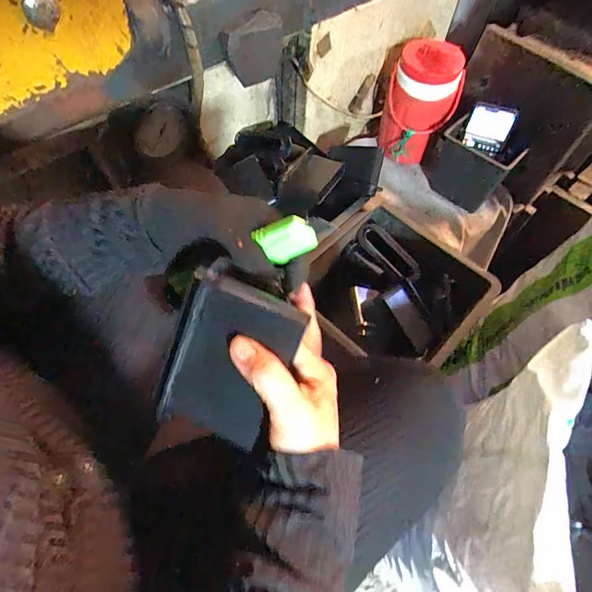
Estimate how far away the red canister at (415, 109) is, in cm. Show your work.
Edge pixels: (437, 39), (406, 164)
Physical size ≈ 23.6 cm
Apparent size = sqrt((437 - 406)^2 + (164 - 39)^2) = 129 px
Focal length ≈ 390 px
Distance from the camera = focal length * physical size / apparent size = 390 * 23.6 / 129 = 71.3 cm
